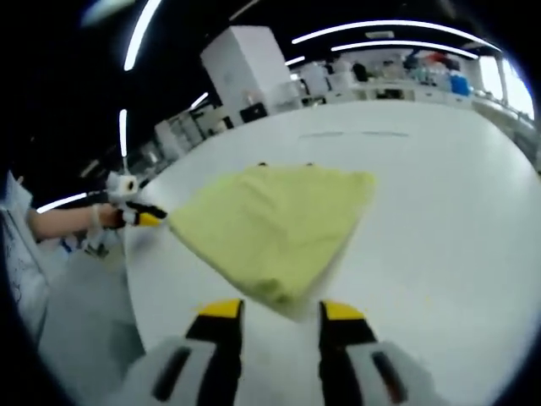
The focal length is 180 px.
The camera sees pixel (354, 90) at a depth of 66.8 inches.
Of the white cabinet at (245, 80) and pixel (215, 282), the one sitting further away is the white cabinet at (245, 80).
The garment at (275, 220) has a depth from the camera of 8.6 inches.
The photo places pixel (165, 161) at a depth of 180.5 inches.
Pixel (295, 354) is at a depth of 3.9 inches.
